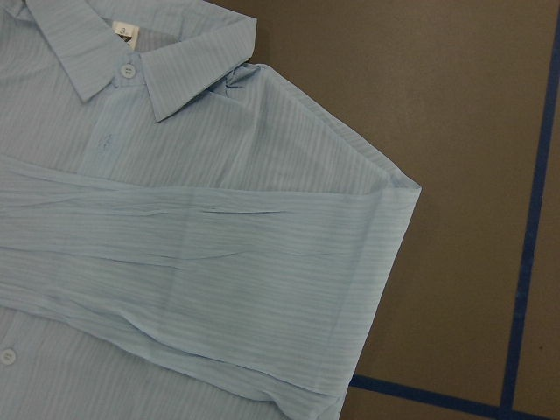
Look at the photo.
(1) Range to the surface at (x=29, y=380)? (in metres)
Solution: 0.317 m.
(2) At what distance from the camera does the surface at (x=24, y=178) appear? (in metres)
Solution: 0.343 m.
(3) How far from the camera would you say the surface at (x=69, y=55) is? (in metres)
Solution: 0.358 m.
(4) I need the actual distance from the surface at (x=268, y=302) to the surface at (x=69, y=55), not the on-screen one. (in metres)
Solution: 0.278 m.
